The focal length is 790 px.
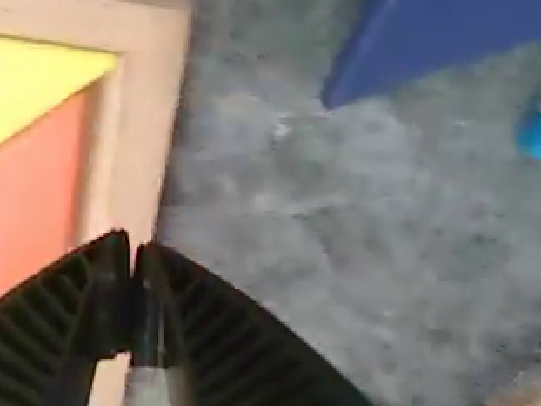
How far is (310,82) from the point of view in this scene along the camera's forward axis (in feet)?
0.50

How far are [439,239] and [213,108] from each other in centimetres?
5.8

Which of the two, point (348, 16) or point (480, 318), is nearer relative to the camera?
point (348, 16)

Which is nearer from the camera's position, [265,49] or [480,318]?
[265,49]

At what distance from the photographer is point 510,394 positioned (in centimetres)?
20.4

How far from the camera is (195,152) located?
0.16m

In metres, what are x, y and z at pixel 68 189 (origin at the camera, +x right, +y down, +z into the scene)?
(-0.040, -0.003, 0.155)

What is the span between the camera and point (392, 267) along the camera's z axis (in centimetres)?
18.1

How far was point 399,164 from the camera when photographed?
0.542ft

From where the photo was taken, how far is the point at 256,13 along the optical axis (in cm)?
14.4

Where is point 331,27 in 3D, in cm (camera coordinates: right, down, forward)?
(1.1, -3.2, 14.6)

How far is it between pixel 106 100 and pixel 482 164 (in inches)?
3.02

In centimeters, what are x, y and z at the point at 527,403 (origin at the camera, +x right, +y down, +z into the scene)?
(5.9, 4.6, 19.8)

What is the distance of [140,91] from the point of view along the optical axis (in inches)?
5.60

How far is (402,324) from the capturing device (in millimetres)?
191

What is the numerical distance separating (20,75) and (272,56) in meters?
0.05

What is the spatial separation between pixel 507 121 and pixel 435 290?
4.4 centimetres

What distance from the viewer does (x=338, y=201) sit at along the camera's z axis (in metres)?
0.17

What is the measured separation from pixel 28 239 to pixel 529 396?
12.1cm

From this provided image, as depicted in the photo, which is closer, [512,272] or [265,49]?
[265,49]

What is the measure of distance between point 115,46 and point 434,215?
0.255 feet
